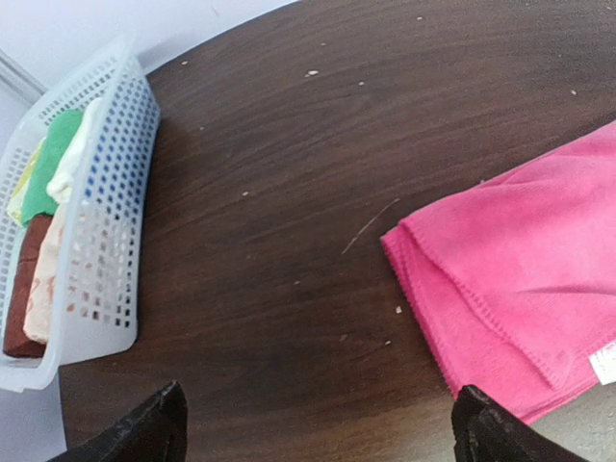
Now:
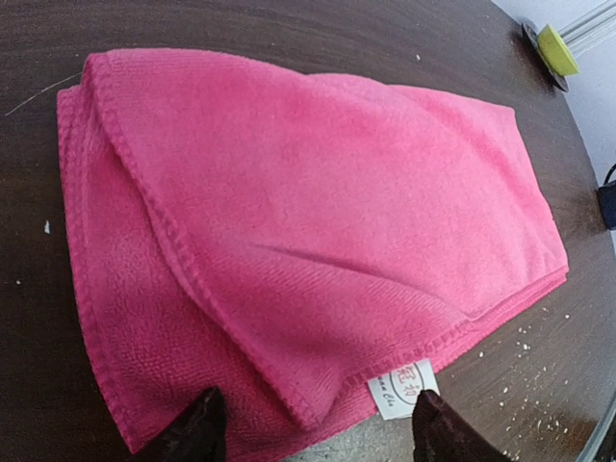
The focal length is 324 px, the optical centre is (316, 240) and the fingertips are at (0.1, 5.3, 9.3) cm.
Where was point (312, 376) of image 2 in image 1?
[557, 358]
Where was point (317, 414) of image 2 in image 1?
[560, 380]
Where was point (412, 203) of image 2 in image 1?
[601, 232]
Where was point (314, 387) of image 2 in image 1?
[558, 364]
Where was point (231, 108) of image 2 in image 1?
[483, 219]
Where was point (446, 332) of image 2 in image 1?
out of view
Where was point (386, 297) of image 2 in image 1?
[591, 304]
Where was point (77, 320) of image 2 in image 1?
[430, 353]
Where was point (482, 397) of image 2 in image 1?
out of view
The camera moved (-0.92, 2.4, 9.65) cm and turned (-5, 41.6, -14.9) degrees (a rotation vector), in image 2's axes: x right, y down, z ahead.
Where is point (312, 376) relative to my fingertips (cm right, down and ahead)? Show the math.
Same point in image 1: (557, 358)
Lens distortion: too large to triangulate
Depth ~ 9.8 cm
Right of the camera ~ -0.1 cm
Down from the camera ~ 4.4 cm
From the fingertips = (right, down, depth) - fingertips = (-0.1, 4.4, 9.8) - (0.1, 5.3, 9.3) = (-0.2, -0.9, 0.5) cm
Would closing now pinch that exact spot? maybe
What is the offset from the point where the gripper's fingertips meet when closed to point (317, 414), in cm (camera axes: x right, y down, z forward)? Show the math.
Same point in image 1: (560, 380)
Lens distortion: too large to triangulate
Depth ~ 9.2 cm
Right of the camera ~ 0.0 cm
Down from the camera ~ 5.5 cm
From the fingertips = (right, down, depth) - fingertips = (0.0, 5.5, 9.2) - (0.1, 5.3, 9.3) = (-0.1, 0.2, -0.1) cm
Would closing now pinch that exact spot? yes
